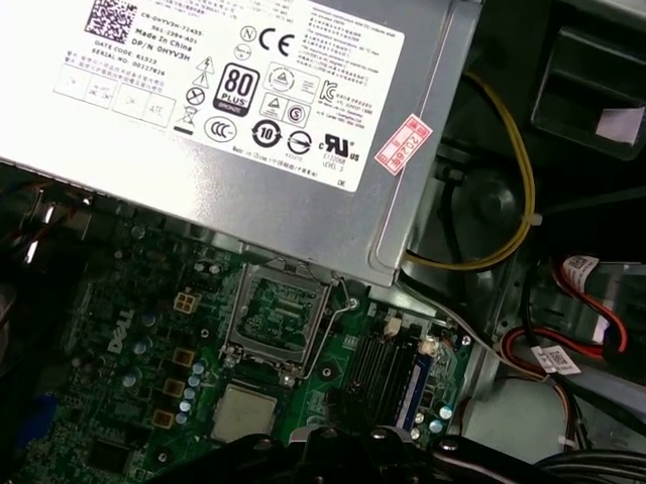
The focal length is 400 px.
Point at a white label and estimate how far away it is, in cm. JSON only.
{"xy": [281, 90], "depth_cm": 9.7}
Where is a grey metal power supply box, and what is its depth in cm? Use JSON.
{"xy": [238, 118], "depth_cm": 9.7}
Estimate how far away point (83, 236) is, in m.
0.204
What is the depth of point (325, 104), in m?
0.098
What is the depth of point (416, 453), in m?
0.103
